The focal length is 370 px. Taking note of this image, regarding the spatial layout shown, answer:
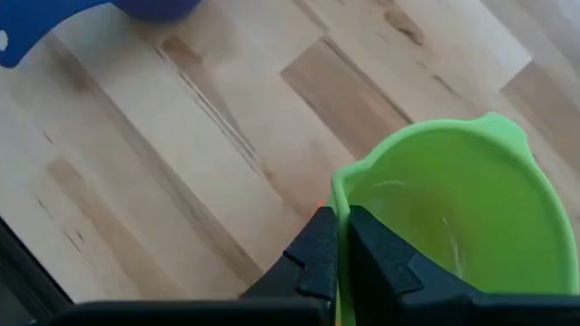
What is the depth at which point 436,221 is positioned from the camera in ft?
0.472

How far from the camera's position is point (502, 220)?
5.11 inches

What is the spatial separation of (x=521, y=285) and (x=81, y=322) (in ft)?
0.446

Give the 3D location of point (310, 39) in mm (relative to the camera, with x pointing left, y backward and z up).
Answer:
(-13, -233, 79)

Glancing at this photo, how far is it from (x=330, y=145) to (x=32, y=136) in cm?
18.4

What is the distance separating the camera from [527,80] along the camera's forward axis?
23.0cm

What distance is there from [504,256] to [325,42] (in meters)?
0.161

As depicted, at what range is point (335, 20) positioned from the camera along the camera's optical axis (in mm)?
234

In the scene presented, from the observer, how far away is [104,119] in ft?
0.757

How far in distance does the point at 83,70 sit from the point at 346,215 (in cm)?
21.1

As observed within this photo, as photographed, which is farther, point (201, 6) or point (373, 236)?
point (201, 6)

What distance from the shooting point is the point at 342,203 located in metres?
0.099

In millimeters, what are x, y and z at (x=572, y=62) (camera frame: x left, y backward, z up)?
(-186, -230, 66)

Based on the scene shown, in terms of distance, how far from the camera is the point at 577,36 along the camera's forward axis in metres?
0.231

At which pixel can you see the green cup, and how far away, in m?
(465,217), 0.139 m

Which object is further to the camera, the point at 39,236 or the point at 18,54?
the point at 39,236

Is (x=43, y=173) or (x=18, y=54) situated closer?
(x=18, y=54)

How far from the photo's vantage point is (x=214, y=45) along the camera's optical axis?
0.766ft
